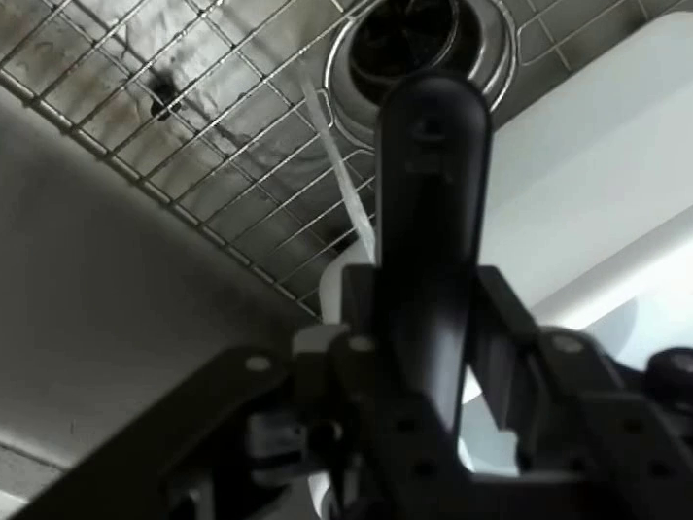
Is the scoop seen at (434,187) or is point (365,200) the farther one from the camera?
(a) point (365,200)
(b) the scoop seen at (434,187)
a
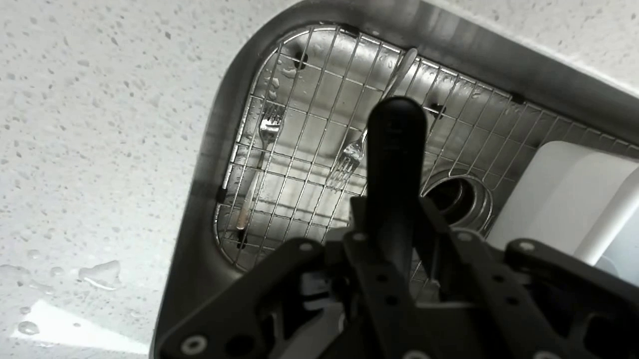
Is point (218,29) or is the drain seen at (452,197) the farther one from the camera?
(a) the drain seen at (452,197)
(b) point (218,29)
a
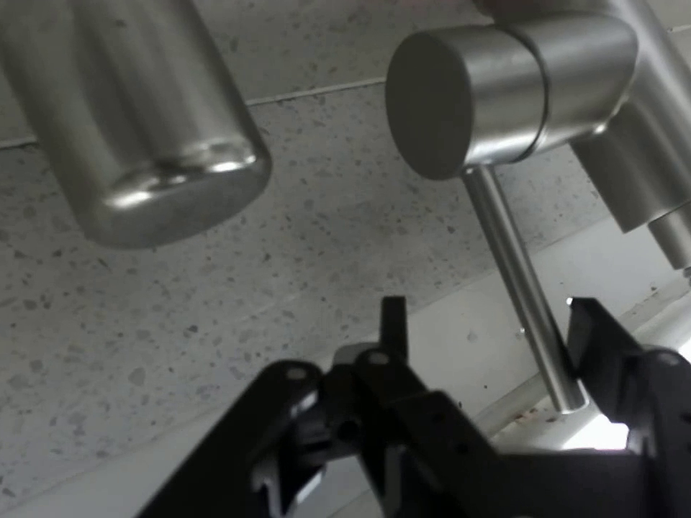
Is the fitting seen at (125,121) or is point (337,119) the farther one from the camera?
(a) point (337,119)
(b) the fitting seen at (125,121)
a
